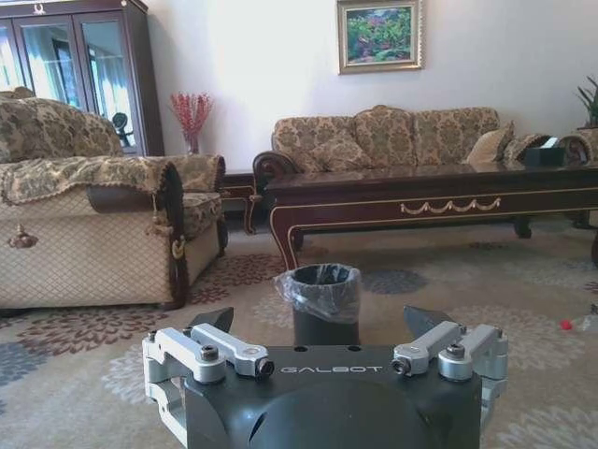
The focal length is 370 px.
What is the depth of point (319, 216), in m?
1.723
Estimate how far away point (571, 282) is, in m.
1.647
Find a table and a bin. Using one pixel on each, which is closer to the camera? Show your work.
Table: at (439, 191), depth ≈ 168.4 cm
Bin: at (322, 302), depth ≈ 109.9 cm
Compare the depths: 109.9 < 168.4
Closer: bin
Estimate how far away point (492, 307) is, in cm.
147.1
